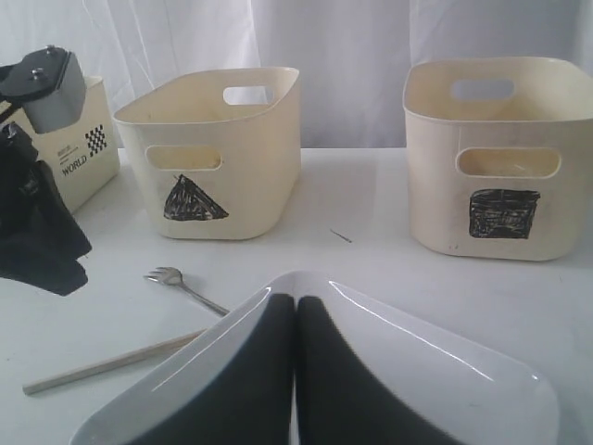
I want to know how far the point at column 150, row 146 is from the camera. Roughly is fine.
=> 0.48 m
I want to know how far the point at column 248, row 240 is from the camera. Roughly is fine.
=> 0.55 m
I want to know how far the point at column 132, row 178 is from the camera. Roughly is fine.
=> 0.76 m
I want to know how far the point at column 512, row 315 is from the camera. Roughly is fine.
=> 0.40 m
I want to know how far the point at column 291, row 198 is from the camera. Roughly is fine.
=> 0.63 m
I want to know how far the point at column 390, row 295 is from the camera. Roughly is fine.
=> 0.44 m
